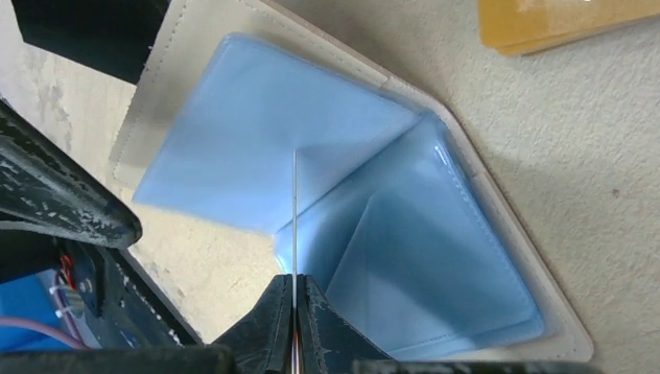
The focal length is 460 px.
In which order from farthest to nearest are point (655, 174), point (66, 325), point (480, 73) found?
point (66, 325), point (480, 73), point (655, 174)

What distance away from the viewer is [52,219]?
0.11 m

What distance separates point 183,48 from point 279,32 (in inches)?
1.04

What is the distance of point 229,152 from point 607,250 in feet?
0.35

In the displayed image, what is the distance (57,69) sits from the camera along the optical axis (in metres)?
0.36

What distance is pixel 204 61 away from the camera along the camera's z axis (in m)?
0.12

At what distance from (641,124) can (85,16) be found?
0.16 metres

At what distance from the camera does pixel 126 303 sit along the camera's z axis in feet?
1.20

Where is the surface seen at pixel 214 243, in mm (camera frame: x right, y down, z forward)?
(-65, 32, 252)

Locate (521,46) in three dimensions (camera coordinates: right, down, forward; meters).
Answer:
(0.046, -0.033, 0.112)

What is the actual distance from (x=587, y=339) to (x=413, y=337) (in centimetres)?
5.2

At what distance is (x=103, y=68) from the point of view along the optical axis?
0.16 m

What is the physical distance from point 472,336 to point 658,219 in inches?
2.31

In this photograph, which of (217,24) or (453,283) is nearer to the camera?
(217,24)

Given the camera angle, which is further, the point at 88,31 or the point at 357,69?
the point at 88,31

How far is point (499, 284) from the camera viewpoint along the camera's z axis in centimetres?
13.0

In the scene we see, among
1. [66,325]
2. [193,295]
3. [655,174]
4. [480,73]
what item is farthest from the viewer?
[66,325]

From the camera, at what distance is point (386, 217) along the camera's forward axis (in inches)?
5.73

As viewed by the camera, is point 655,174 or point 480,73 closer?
point 655,174

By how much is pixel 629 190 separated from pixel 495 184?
3.2 centimetres

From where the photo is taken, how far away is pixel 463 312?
140mm

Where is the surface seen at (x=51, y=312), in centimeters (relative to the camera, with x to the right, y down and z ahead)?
(-33.9, 15.3, 52.1)

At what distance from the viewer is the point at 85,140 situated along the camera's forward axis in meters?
0.36
